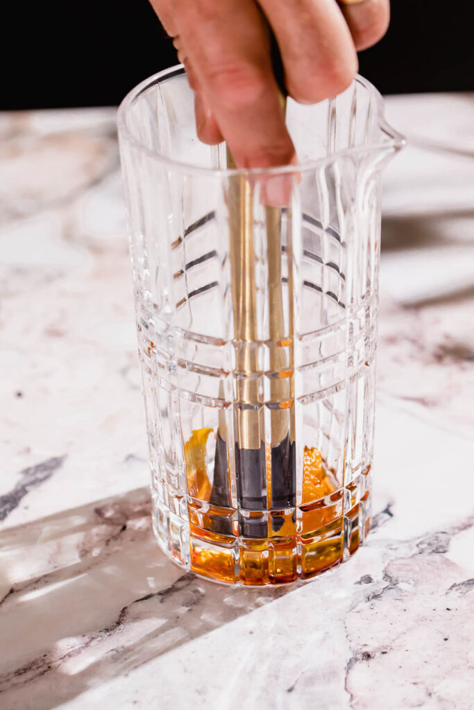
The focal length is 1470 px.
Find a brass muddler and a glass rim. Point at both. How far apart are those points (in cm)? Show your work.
Brass muddler: pixel (248, 363), depth ≈ 48.3 cm
Glass rim: pixel (230, 172), depth ≈ 44.4 cm
Gap across the image ≈ 5.8 cm
Depth gap = 48.3 − 44.4 = 3.9 cm
Distance = √(gap across the image² + depth gap²) = √(5.8² + 3.9²) = 7.0 cm
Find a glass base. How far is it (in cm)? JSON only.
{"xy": [271, 552], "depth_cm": 51.5}
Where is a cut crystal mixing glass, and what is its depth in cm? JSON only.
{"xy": [296, 340], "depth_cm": 48.1}
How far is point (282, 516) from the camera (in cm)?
50.8
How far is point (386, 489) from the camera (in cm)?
56.3
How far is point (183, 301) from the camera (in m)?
0.52
